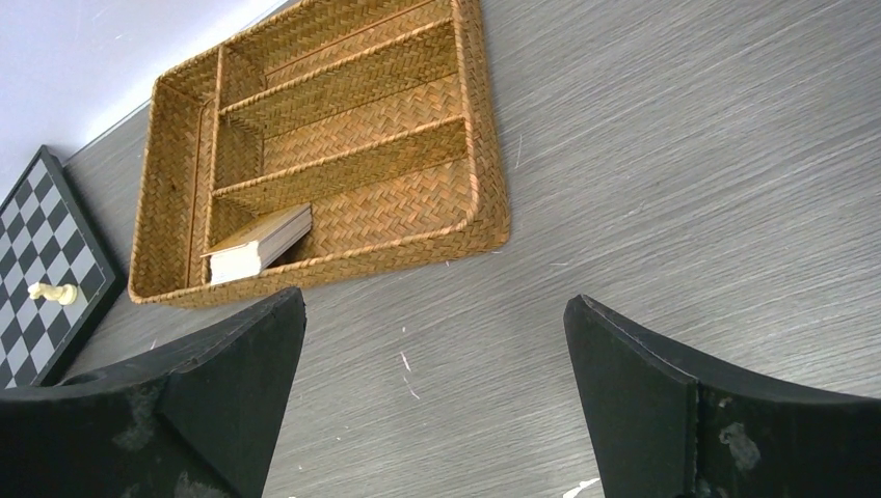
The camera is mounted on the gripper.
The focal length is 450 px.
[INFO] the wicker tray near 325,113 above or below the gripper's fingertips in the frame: above
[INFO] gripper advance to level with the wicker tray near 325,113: 0.294 m
